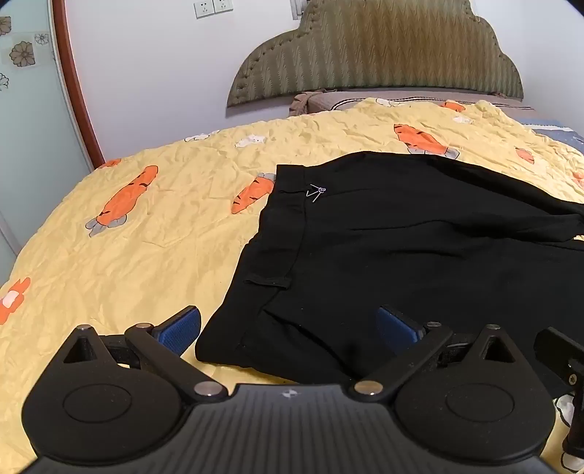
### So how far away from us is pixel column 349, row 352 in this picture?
18.0 cm.

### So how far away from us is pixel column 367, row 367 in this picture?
17.1 cm.

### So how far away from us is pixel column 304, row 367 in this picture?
17.2 cm.

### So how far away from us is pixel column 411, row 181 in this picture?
34.3 cm.

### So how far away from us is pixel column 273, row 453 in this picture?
4.2 cm.

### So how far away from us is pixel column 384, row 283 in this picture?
22.1 cm.

